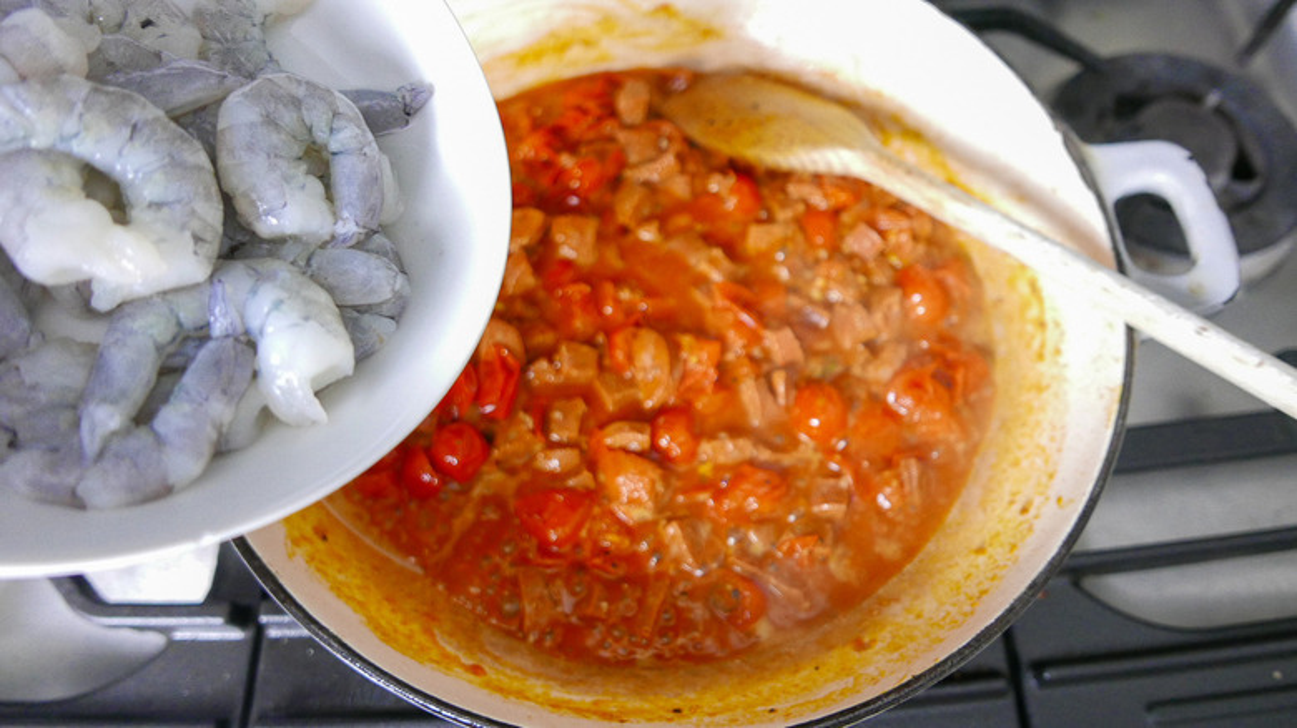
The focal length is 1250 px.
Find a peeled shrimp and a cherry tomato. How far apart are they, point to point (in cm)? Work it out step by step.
Peeled shrimp: at (223, 309), depth ≈ 28.6 cm
Cherry tomato: at (554, 516), depth ≈ 39.8 cm
Offset in the image plane ≈ 9.1 cm
Depth offset = 39.8 − 28.6 = 11.2 cm
Total distance = √(offset in the image plane² + depth offset²) = √(9.1² + 11.2²) = 14.4 cm
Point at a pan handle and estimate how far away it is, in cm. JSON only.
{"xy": [1188, 211], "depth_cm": 40.1}
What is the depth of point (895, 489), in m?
0.423
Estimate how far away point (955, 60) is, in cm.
43.8
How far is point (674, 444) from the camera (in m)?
0.412
